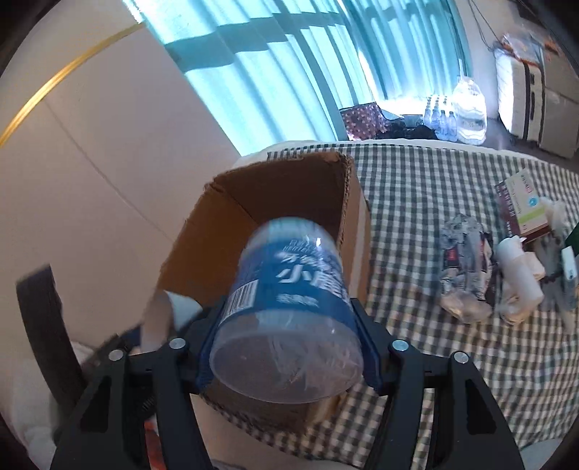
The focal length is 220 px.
Which is the more distant of the spot at pixel (173, 83) and the spot at pixel (239, 303)? spot at pixel (173, 83)
checking depth order, the spot at pixel (270, 136) or the spot at pixel (458, 371) nearer the camera? spot at pixel (458, 371)
Looking at this photo, is the spot at pixel (318, 79) or the spot at pixel (261, 330) farther from where the picture was taken? spot at pixel (318, 79)
Find the distance between the spot at pixel (379, 64) and the camera. Give it in cm. Leave out the unit. 127.3
How far apart, point to point, are the spot at pixel (379, 64) and the spot at pixel (458, 371)? Give it in cm. Leave out the unit. 205.3
What distance is there between the spot at pixel (239, 303) and the spot at pixel (173, 83)? Give it in cm. Leave out the unit. 59.2
